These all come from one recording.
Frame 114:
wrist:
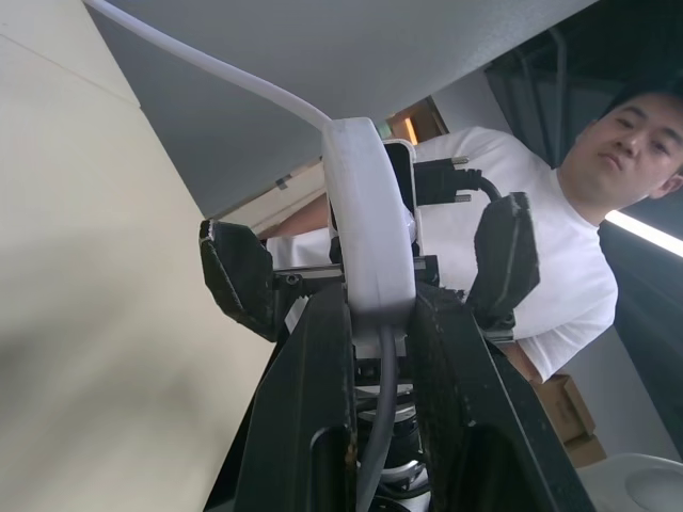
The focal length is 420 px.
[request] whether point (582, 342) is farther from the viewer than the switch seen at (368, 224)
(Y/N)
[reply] Y
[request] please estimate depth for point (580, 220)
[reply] 0.795 meters
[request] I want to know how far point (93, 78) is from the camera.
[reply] 0.431 meters
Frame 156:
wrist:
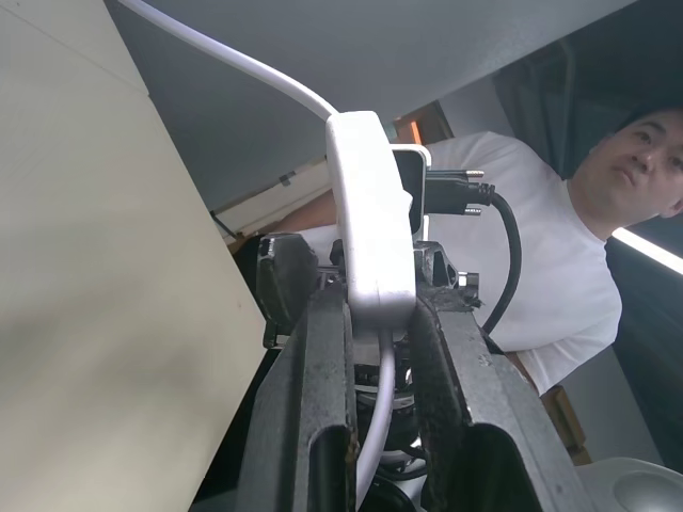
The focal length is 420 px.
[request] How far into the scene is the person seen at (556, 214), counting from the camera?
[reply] 0.765 meters
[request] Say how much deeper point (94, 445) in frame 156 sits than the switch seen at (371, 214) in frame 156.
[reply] 0.129 meters
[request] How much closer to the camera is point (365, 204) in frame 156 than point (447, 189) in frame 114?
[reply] 0.101 meters
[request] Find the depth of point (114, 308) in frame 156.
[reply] 0.288 meters
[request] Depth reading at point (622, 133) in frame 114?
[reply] 0.679 meters
